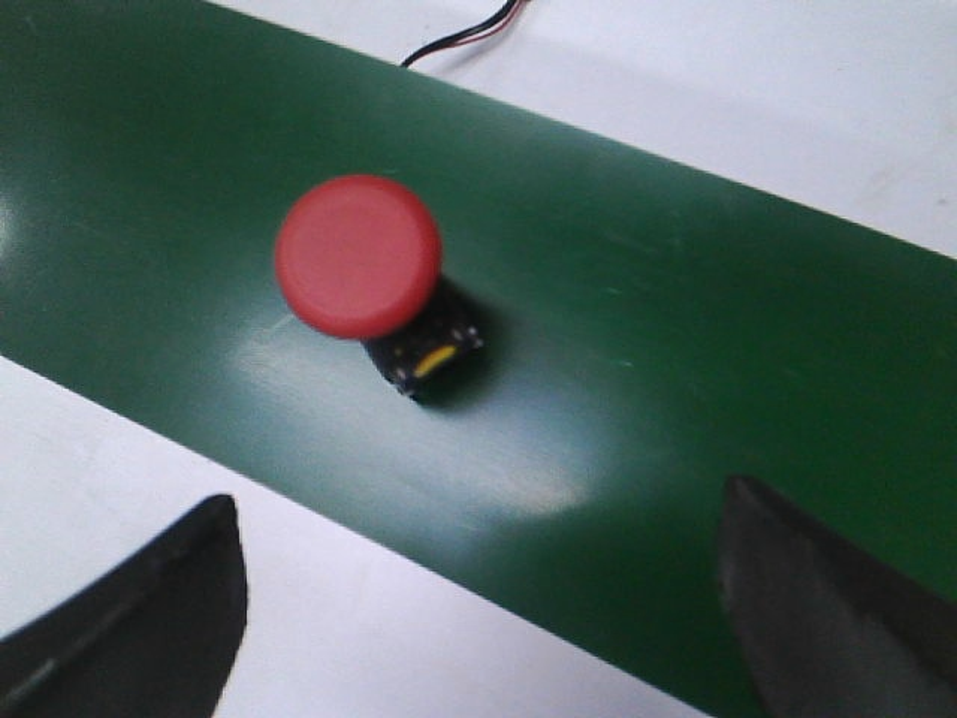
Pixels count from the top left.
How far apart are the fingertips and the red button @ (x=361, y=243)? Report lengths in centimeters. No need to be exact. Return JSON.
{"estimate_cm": 7}
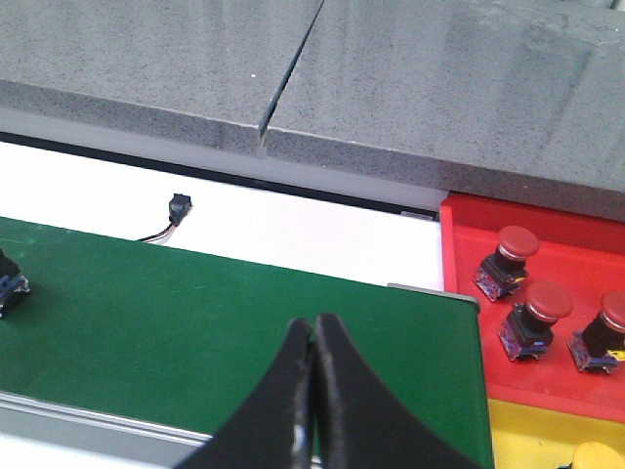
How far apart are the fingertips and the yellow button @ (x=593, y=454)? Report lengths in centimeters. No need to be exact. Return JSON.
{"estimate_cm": 30}
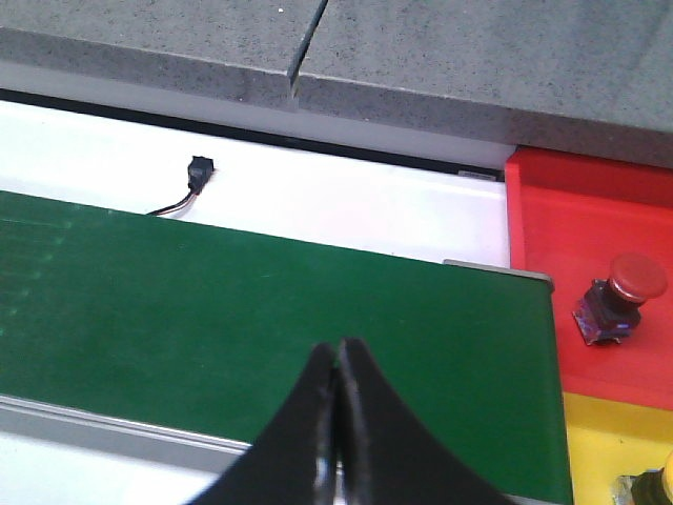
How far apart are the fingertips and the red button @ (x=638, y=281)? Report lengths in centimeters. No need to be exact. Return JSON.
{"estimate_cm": 32}
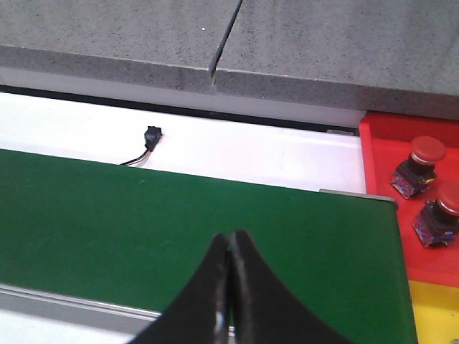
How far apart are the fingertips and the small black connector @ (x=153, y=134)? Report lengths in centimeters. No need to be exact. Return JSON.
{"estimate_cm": 42}
